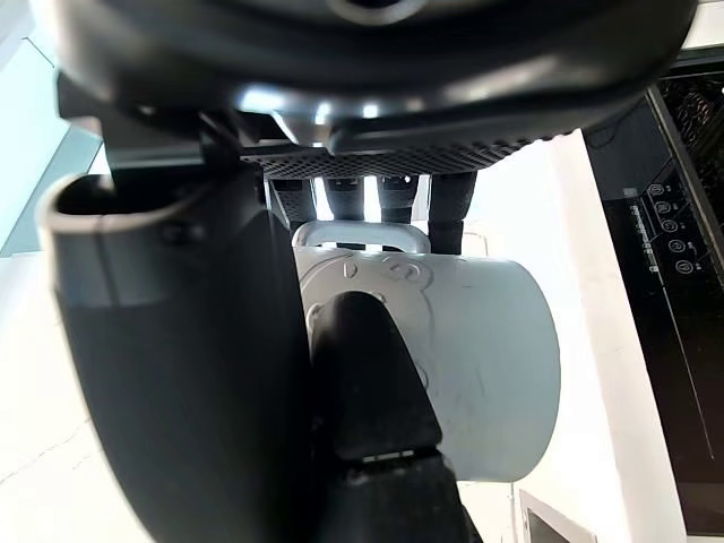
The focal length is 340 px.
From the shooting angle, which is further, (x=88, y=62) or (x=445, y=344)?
(x=445, y=344)

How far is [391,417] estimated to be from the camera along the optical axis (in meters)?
0.06

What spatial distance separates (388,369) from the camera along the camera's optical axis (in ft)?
0.20

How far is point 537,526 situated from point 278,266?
703 millimetres

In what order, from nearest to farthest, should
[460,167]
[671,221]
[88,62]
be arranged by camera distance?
[88,62], [460,167], [671,221]

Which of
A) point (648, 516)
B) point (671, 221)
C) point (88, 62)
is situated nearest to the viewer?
point (88, 62)

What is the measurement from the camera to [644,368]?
0.29m

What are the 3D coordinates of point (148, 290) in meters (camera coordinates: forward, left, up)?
(0.039, 0.025, -0.002)

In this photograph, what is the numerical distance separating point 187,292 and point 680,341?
44.1 centimetres

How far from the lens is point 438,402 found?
8.7cm

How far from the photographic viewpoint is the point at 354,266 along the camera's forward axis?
0.10m

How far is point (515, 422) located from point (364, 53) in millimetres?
91

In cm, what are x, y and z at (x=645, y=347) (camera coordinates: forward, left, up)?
(33.5, -27.1, -7.4)

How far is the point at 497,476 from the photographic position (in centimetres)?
9.4

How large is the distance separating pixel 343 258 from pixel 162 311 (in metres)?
0.07

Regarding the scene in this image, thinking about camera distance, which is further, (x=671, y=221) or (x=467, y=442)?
(x=671, y=221)

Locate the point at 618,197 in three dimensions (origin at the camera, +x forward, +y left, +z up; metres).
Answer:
(0.412, -0.299, 0.091)

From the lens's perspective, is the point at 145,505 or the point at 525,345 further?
the point at 525,345

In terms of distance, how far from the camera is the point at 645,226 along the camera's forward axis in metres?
0.39

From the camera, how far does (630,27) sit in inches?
1.60

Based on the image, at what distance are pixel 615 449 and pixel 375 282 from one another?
0.30m

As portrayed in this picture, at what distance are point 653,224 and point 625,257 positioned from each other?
5.6 cm

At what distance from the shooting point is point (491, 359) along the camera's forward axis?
0.297 feet
